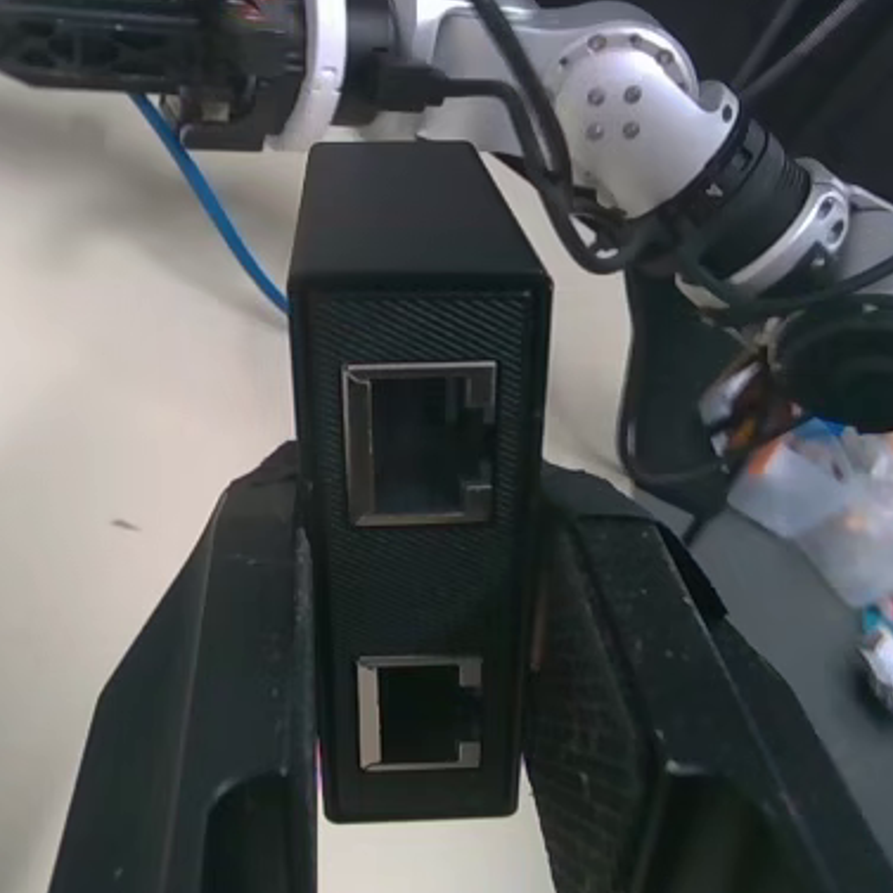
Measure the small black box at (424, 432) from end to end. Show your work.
Real size ~ 7.4 cm
Edge pixels: (415, 142), (437, 814)
Size in pixels = sqrt((437 - 415)**2 + (814 - 142)**2) = 672 px
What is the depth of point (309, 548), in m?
0.079
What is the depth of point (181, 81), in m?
0.296
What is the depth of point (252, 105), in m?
0.300
